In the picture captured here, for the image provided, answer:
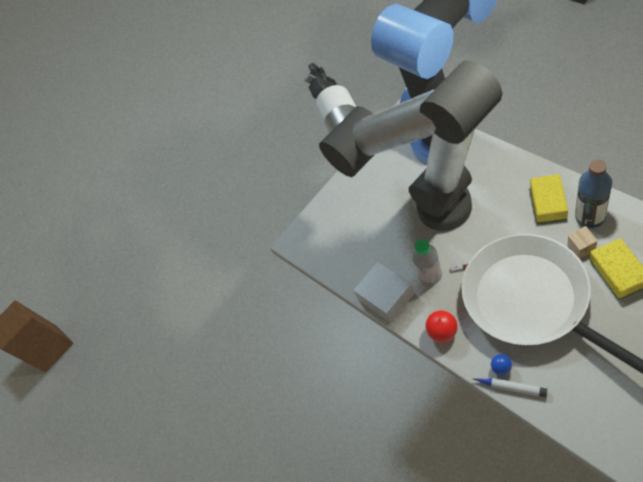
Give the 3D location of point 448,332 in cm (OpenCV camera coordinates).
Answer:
(24.8, 17.9, 123.9)

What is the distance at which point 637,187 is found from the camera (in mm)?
2071

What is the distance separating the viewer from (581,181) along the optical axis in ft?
4.028

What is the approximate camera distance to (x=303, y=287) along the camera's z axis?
2.225 meters

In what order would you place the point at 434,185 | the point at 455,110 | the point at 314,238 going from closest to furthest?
1. the point at 455,110
2. the point at 434,185
3. the point at 314,238

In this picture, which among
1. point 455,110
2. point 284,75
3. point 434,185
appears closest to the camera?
point 455,110

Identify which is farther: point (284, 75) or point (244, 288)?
point (284, 75)

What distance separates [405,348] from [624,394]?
918 mm

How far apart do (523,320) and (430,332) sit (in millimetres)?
186

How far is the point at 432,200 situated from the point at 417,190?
0.134 feet

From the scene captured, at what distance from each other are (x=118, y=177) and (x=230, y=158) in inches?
20.49

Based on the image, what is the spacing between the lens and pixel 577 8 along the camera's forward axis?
8.272 ft

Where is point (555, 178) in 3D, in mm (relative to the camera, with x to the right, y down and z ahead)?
(499, -133, 1352)

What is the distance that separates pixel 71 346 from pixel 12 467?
445 millimetres

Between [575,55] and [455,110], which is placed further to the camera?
[575,55]

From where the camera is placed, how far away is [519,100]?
237.5 centimetres

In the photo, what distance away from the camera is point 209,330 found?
224.3cm

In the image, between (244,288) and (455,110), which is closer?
(455,110)

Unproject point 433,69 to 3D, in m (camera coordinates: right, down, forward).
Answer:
(0.218, -0.333, 1.233)

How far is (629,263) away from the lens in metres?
1.218

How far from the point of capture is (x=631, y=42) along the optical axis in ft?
7.769

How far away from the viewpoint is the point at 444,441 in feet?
6.043

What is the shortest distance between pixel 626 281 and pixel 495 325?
25.6 cm
